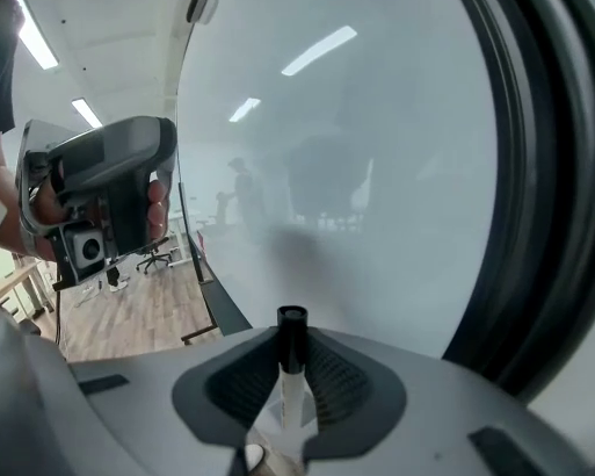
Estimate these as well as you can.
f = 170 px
- Say the depth of the spot at (297,360). Answer in m.
- 0.104 meters
- Say the depth of the spot at (218,119). Answer in m.
- 0.235 meters
- Say the depth of the whiteboard marker located at (288,376). Answer in m.
- 0.104 meters
- Say the depth of the spot at (292,182). Answer in m.
- 0.129 meters
- Say the depth of the spot at (160,209). Answer in m.
- 0.114 meters
- Say the depth of the spot at (207,142). Answer in m.
- 0.306 meters
